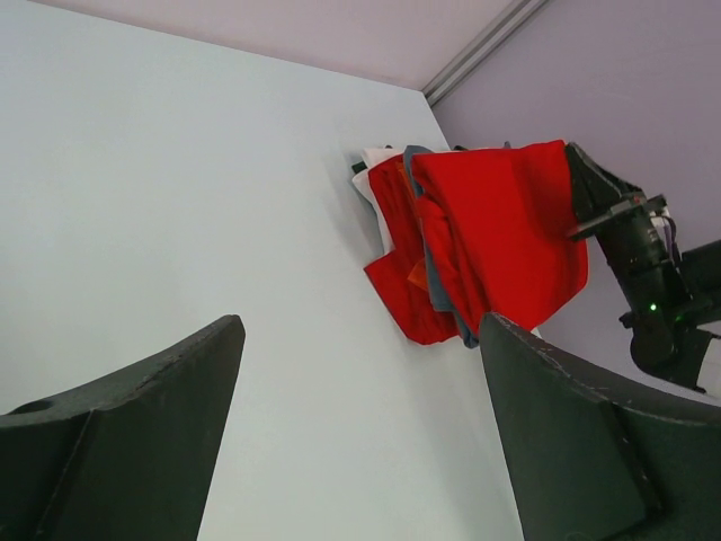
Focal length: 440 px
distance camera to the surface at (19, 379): 261mm
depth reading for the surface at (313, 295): 428mm
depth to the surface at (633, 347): 468mm
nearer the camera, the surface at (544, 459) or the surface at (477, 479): the surface at (544, 459)
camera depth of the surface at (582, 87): 616mm
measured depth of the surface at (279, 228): 435mm
